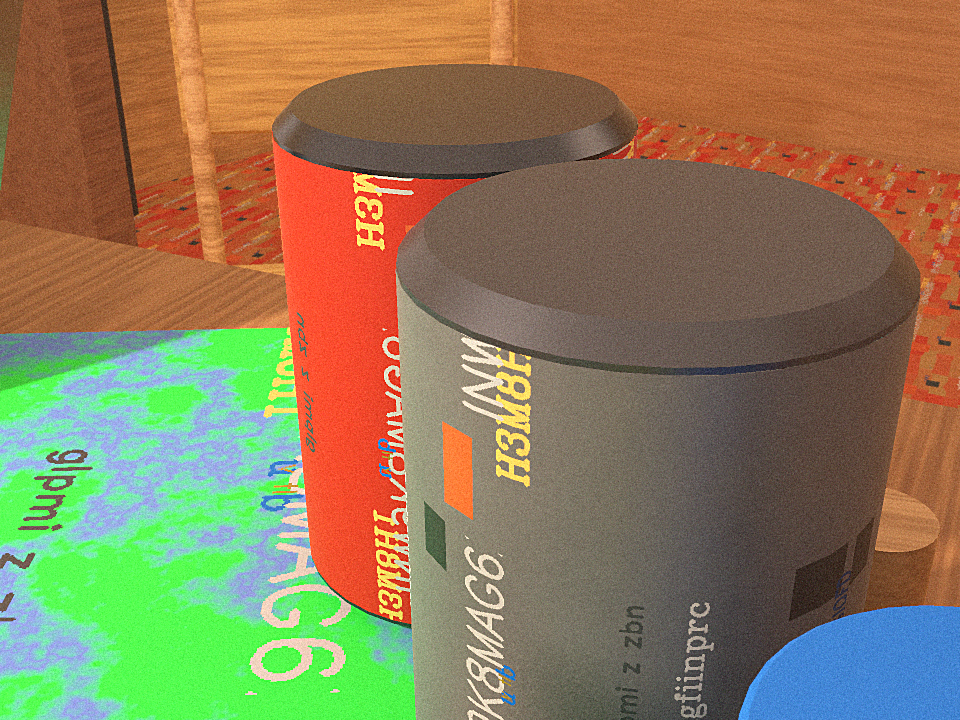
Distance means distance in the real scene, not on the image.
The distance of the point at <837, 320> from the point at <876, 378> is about 0.012 metres.
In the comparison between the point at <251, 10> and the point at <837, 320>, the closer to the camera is the point at <837, 320>.
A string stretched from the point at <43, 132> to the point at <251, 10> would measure 0.850 metres.
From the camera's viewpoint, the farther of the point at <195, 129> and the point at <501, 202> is the point at <195, 129>.
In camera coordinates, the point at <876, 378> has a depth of 0.144 metres.
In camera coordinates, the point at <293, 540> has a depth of 0.283 metres.
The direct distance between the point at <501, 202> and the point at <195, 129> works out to 1.314 metres.
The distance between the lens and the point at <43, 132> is 2.047 metres.
